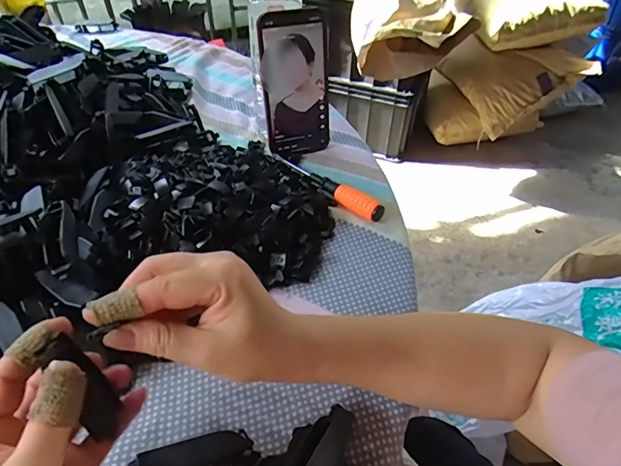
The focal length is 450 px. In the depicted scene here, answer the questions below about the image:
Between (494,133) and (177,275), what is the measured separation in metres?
1.993

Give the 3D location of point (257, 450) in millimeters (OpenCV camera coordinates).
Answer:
(-35, 145, 301)

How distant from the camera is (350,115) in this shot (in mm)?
1986

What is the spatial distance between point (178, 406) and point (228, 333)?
0.120 meters

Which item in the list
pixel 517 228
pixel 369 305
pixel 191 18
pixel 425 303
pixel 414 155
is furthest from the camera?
pixel 191 18

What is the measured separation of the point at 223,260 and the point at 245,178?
0.655ft

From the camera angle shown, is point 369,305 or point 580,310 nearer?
point 369,305

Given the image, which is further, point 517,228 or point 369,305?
point 517,228

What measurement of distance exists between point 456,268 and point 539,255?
12.00 inches

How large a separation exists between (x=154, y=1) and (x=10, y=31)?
2.111m

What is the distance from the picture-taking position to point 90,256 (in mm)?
350

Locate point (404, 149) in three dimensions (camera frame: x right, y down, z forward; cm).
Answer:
(41.7, -37.1, 201.0)

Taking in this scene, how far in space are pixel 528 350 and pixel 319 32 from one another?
1.243ft

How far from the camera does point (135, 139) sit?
1.720ft

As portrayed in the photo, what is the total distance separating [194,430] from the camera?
0.312 metres

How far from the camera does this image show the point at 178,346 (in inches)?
9.48

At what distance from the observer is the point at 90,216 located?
1.344 ft

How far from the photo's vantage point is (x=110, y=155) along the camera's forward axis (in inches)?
19.65

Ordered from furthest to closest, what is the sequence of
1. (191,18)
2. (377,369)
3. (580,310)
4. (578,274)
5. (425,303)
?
(191,18) > (425,303) > (578,274) > (580,310) > (377,369)

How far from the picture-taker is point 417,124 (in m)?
2.043

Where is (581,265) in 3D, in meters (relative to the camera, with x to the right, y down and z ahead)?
(0.623, 0.075, 1.039)

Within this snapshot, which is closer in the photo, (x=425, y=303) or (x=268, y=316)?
(x=268, y=316)

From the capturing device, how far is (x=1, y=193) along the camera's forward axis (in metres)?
0.397
